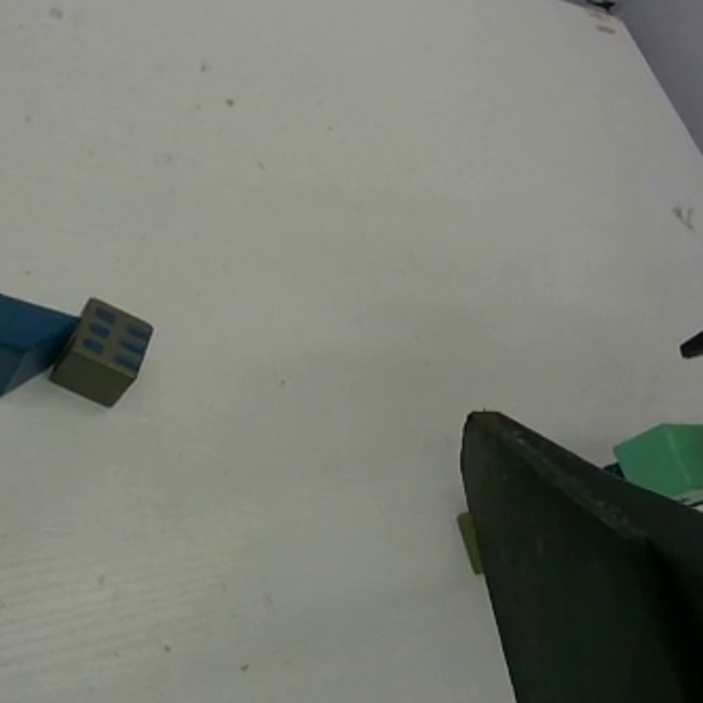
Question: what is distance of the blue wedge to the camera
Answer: The camera is 30.8 centimeters from the blue wedge.

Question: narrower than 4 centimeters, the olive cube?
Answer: yep

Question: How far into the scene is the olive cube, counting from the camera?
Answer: It's roughly 32.9 centimeters from the lens.

